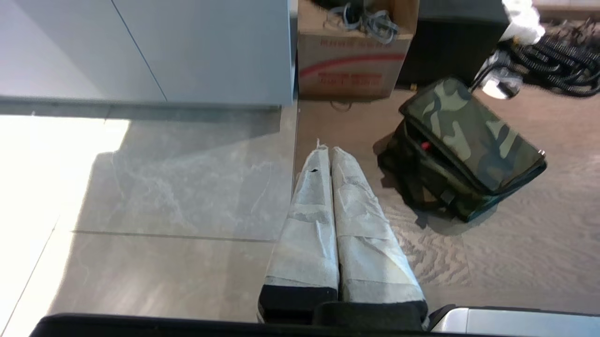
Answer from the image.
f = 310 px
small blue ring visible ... NO.
